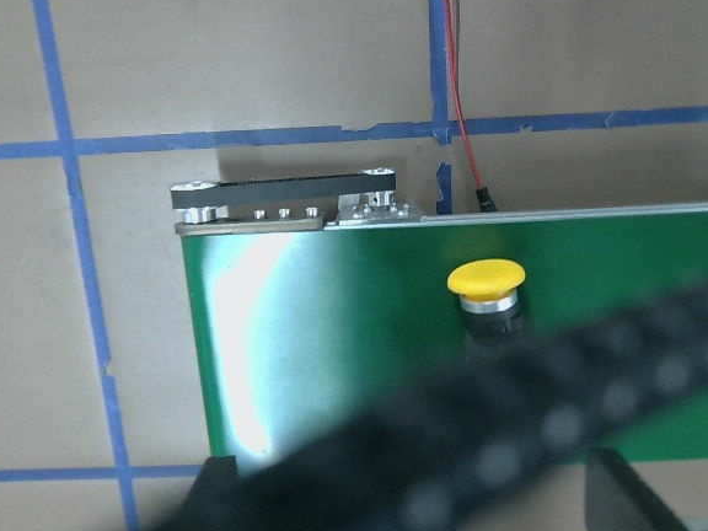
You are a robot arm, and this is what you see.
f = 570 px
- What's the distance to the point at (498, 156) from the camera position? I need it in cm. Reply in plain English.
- The camera is 36 cm from the point at (498, 156).
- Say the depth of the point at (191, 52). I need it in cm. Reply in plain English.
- Looks like 35 cm.
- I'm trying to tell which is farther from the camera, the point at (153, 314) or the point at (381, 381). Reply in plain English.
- The point at (153, 314).
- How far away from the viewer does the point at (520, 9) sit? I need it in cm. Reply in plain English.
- 34 cm from the camera.
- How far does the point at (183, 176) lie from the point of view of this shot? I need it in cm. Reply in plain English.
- Estimated at 37 cm.
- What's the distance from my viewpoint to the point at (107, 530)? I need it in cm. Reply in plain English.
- It's 44 cm away.
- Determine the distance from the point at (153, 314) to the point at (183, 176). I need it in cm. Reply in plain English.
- Roughly 10 cm in a straight line.
